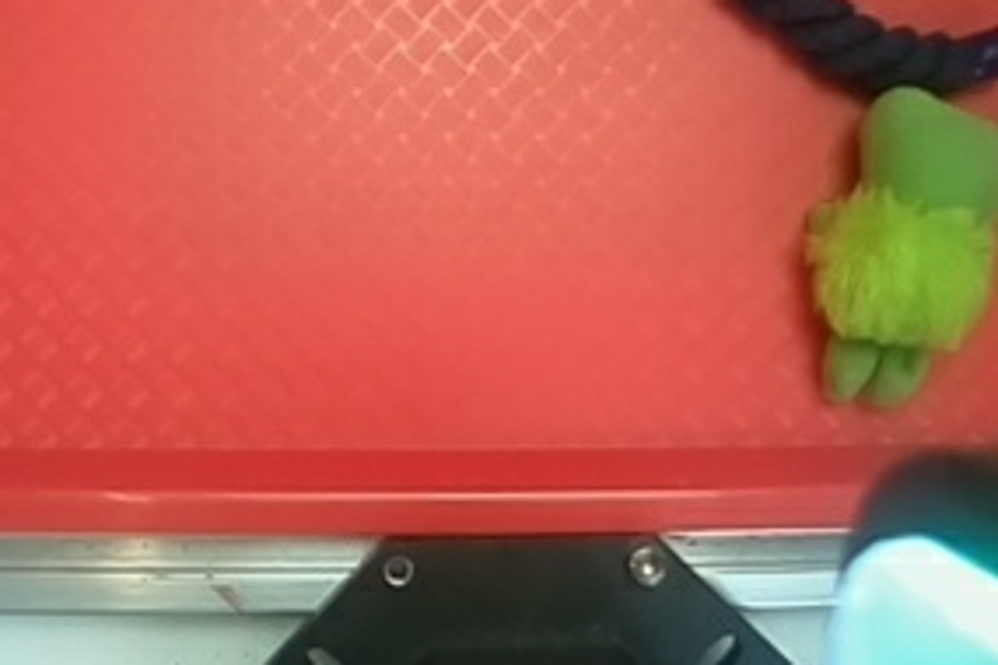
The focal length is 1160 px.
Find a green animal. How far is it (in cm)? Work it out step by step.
Position in the image: (898, 253)
Edge pixels: (811, 230), (991, 273)
Size in pixels = √((991 - 811)² + (273 - 230)²) = 185 px
True size ≈ 4.4 cm
Depth = focal length × true size / size in pixels = 1160 × 4.4 / 185 = 27.6 cm
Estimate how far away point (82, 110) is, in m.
0.29
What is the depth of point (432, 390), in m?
0.29
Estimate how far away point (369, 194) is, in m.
0.29
